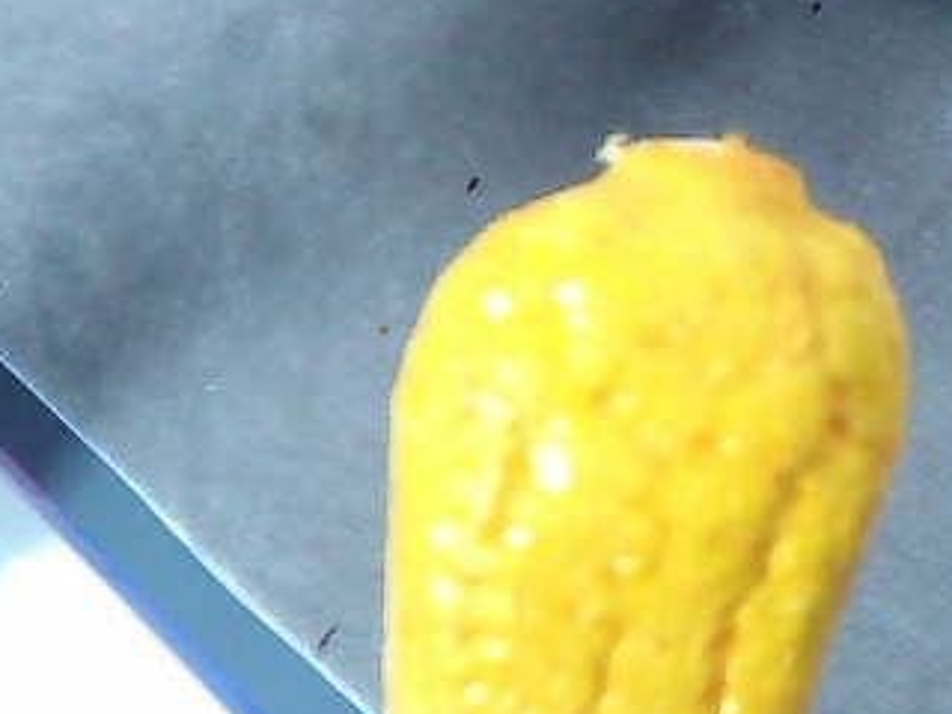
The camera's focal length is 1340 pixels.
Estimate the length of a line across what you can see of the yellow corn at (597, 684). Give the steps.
Actual size ≈ 3.3 cm
Endpoints: (384, 674), (811, 695)
Size in the image = sqrt((811 - 384)^2 + (695 - 674)^2) = 428 px
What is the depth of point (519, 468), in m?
0.090
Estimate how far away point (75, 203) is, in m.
0.529
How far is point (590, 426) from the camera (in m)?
0.089
